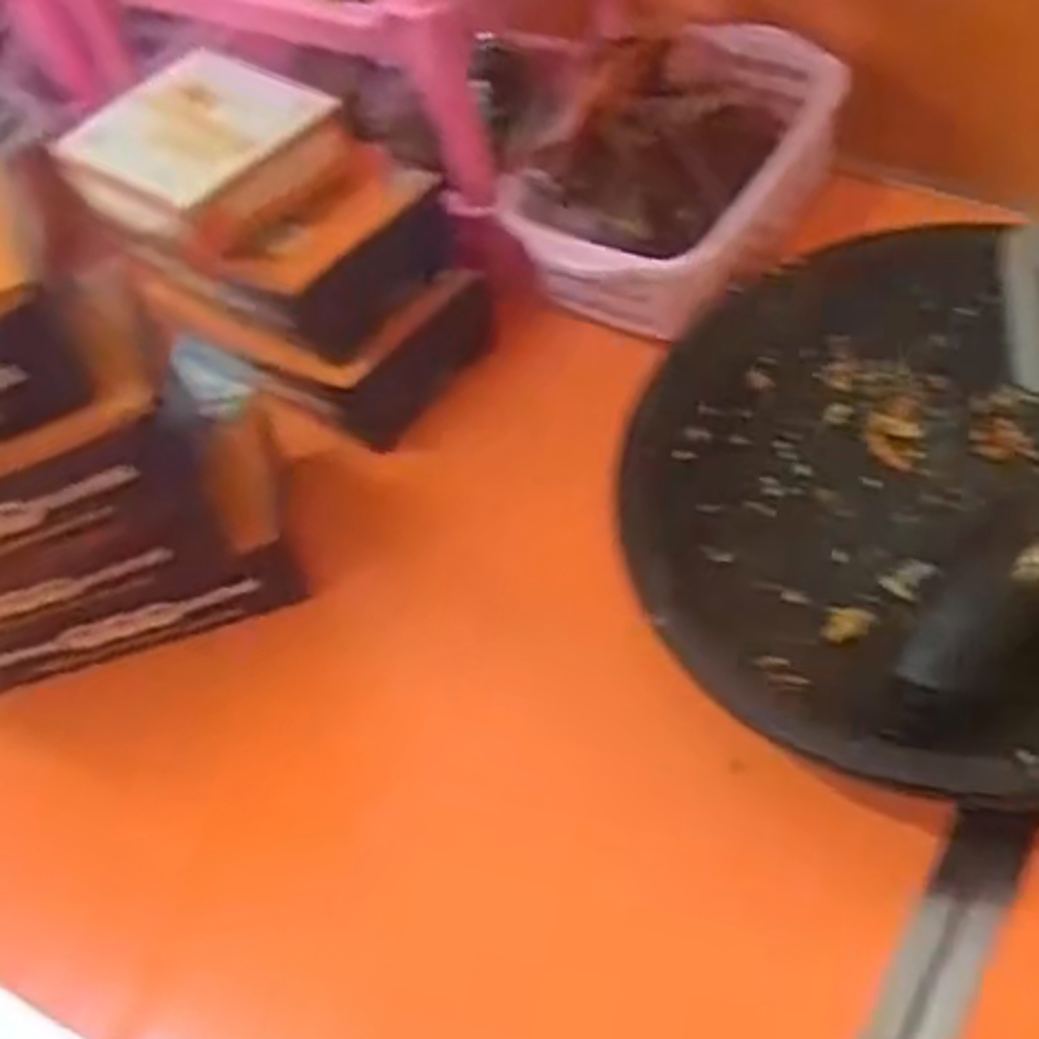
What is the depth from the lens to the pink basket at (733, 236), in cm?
80.7
